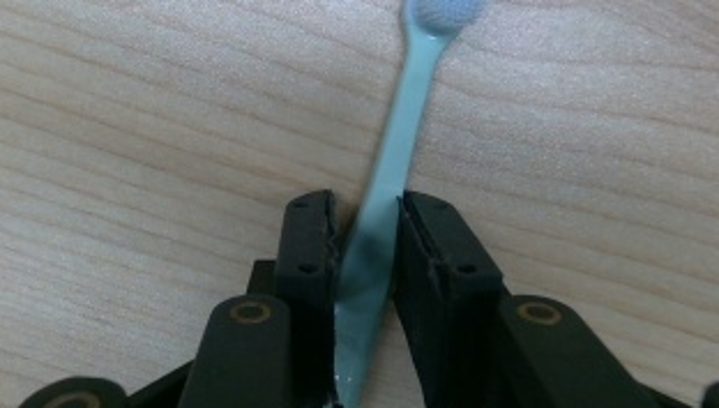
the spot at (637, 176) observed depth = 111 mm
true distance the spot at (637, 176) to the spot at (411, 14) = 59 mm
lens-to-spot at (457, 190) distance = 109 mm
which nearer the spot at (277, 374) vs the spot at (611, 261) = The spot at (277, 374)
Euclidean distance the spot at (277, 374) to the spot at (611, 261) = 87 mm
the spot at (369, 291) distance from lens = 92 mm
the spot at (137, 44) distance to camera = 99 mm
